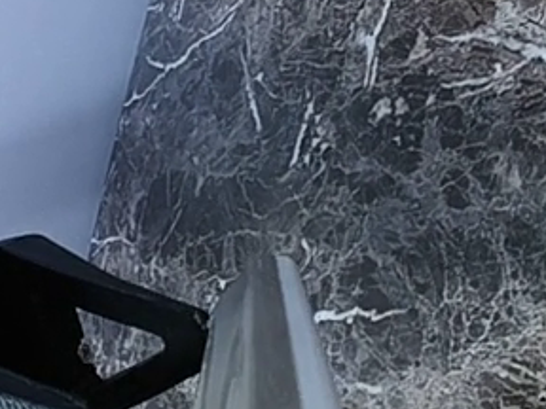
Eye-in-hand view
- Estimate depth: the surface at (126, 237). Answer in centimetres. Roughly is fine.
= 62
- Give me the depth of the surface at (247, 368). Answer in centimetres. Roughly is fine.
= 9
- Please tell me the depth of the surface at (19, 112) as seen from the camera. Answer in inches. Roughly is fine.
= 28
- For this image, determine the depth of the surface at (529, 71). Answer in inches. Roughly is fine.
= 9
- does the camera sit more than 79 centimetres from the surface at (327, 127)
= no
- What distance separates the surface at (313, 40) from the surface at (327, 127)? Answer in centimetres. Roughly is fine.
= 6
